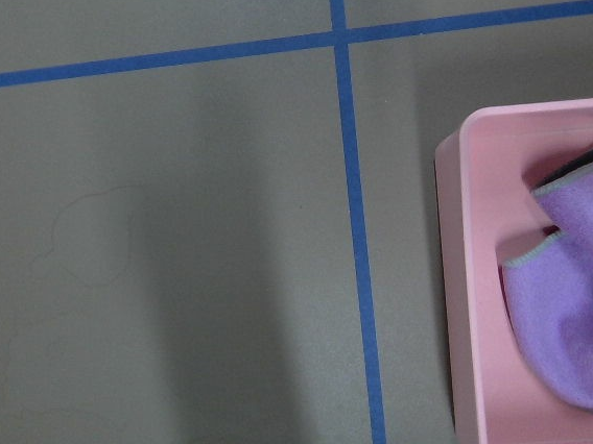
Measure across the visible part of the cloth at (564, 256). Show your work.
True size ≈ 16.0 cm
Opposite edges: (564, 166), (564, 400)
Apparent size = 400 − 166 = 234 px
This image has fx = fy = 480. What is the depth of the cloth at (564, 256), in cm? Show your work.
Depth = focal length × true size ÷ apparent size = 480 × 16.0 ÷ 234 = 32.8 cm
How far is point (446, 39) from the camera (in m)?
0.339
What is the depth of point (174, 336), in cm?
36.2
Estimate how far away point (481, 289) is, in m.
0.341
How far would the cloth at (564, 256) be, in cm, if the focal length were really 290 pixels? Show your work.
Depth = focal length × true size ÷ apparent size = 290 × 16.0 ÷ 234 = 19.8 cm
